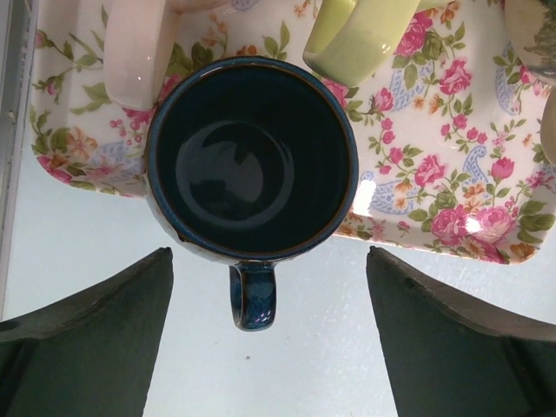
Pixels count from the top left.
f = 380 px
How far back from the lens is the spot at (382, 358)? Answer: about 26.0 centimeters
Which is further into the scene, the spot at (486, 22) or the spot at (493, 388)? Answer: the spot at (486, 22)
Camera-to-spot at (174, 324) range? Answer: about 22.3 centimeters
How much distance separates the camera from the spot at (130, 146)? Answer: about 18.8 centimeters
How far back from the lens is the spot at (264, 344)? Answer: about 23.9 centimeters
